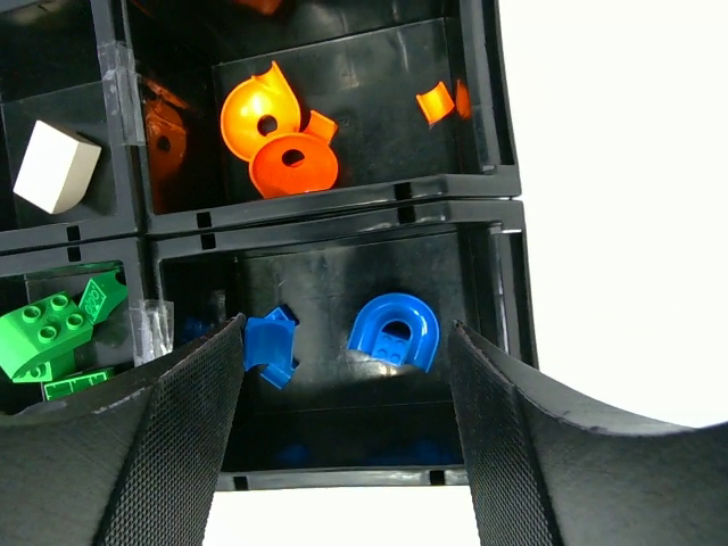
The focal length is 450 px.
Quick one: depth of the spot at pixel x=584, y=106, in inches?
9.5 in
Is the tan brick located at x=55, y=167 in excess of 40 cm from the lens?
nope
